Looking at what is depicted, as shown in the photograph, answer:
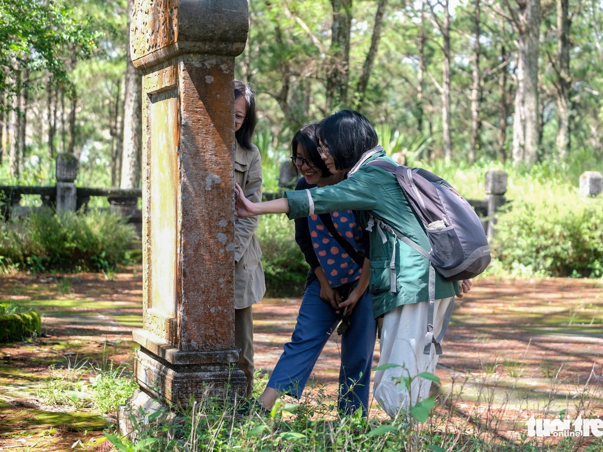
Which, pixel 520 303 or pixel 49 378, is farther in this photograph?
pixel 520 303

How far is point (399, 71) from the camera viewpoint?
118 ft

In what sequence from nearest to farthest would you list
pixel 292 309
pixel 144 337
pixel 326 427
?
pixel 326 427 → pixel 144 337 → pixel 292 309

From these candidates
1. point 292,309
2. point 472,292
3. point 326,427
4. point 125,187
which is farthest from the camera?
point 125,187

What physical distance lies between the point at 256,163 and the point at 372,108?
1425cm

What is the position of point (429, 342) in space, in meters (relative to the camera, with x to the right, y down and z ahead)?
(0.56, 0.51, 2.88)

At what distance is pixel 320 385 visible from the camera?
339 cm

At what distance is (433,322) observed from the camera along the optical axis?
115 inches

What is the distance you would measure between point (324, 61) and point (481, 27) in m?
23.9

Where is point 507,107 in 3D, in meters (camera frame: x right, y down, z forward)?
(11.03, -6.34, 35.21)

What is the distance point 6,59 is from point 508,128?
48.0 meters

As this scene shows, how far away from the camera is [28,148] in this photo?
3372 centimetres

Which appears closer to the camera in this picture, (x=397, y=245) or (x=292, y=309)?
(x=397, y=245)

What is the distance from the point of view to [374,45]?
15.8 metres

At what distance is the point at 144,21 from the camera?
133 inches

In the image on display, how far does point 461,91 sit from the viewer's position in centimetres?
3332

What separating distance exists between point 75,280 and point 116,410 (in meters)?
6.47

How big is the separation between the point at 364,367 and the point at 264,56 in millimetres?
15099

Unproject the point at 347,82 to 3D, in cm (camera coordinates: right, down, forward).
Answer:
(111, -345, 1572)

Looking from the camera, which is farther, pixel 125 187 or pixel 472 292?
pixel 125 187

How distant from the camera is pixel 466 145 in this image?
154ft

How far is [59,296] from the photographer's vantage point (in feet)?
26.9

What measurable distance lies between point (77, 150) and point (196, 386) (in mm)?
39106
